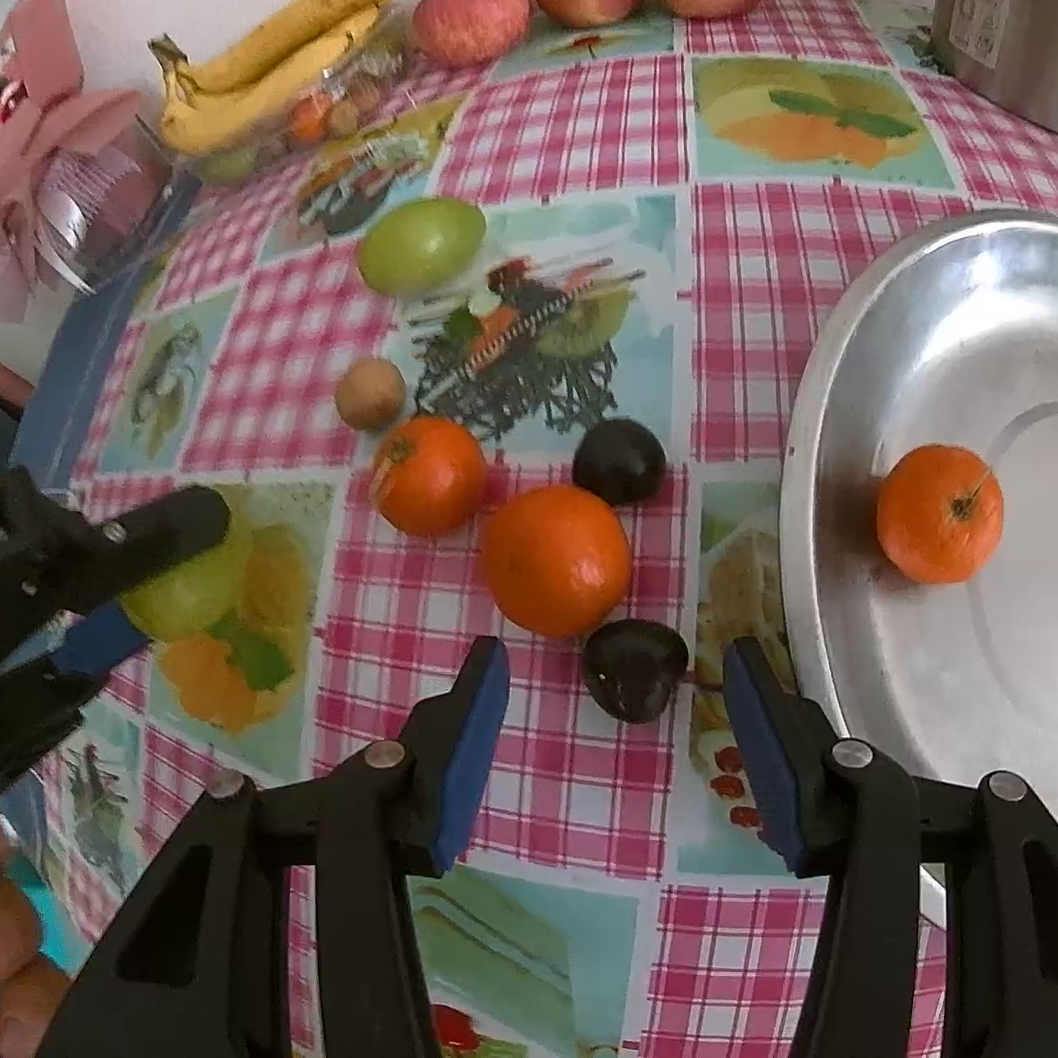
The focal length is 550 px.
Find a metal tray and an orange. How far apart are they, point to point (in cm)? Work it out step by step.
Metal tray: at (1017, 338), depth ≈ 14.9 cm
Orange: at (556, 559), depth ≈ 13.3 cm
Offset across the image ≈ 17.4 cm
Depth offset = 14.9 − 13.3 = 1.6 cm
Distance = √(offset across the image² + depth offset²) = √(17.4² + 1.6²) = 17.5 cm
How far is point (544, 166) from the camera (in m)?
0.216
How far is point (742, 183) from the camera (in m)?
0.192
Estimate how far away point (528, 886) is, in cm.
13.7
